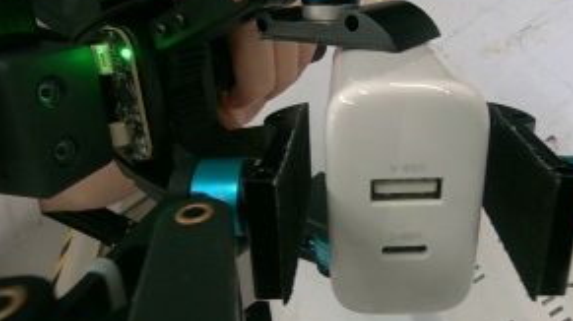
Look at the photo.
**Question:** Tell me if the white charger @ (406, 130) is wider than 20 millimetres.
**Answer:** Yes.

